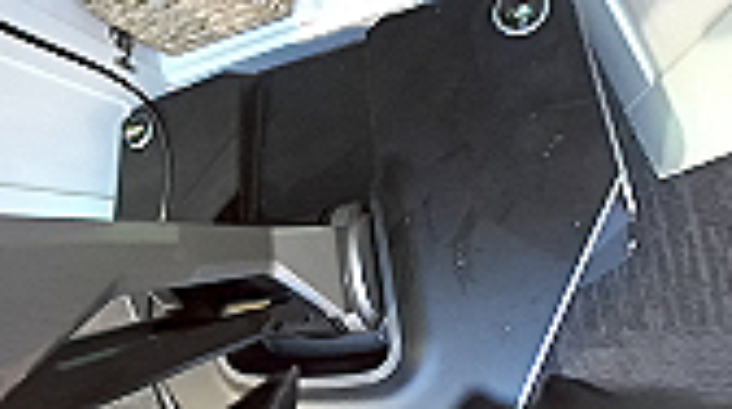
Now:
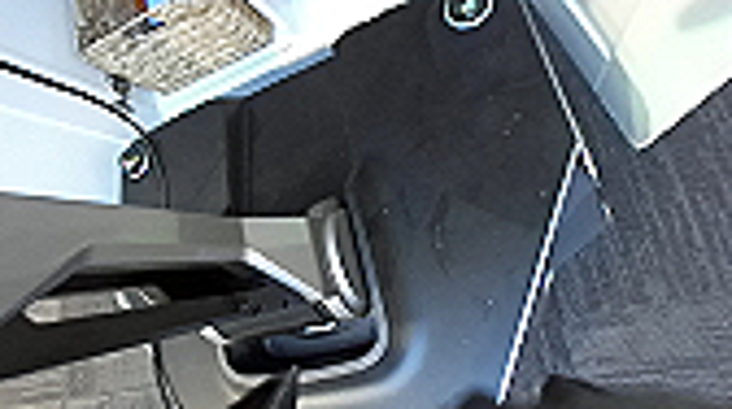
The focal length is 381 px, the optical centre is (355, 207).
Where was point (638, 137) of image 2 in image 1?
[664, 166]
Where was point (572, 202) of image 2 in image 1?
[606, 236]
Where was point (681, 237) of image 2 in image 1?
[688, 268]
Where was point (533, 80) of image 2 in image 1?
[581, 102]
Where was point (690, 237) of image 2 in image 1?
[696, 269]
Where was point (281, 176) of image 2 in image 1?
[295, 165]
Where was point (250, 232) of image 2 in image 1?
[279, 244]
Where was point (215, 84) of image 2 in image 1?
[229, 51]
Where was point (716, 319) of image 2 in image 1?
[708, 353]
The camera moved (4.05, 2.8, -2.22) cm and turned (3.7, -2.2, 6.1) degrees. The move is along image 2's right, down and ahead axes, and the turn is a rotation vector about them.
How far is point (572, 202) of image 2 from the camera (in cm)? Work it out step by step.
Match in image 1: (606, 236)
Lens distortion: small
Without the rotation = (606, 236) rotated by (-3.7, 2.2, -6.1) degrees = (632, 233)
Shift in x = 632 - 572 = 60 px
Pixels from centre = 632 - 355 = 277 px
Depth = (focal length · move right - pixels from centre · move ahead) / shift = (381 · 4.05 - 277 · (-2.22)) / 60 = (1543.05 - (-614.94)) / 60 = 2157.99 / 60 = 36.0 cm
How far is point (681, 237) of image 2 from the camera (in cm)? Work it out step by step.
Match in image 1: (688, 268)
Lens distortion: small
Without the rotation = (688, 268) rotated by (-3.7, 2.2, -6.1) degrees = (724, 258)
Shift in x = 724 - 681 = 43 px
Pixels from centre = 724 - 355 = 369 px
Depth = (focal length · move right - pixels from centre · move ahead) / shift = (381 · 4.05 - 369 · (-2.22)) / 43 = (1543.05 - (-819.18)) / 43 = 2362.23 / 43 = 54.9 cm
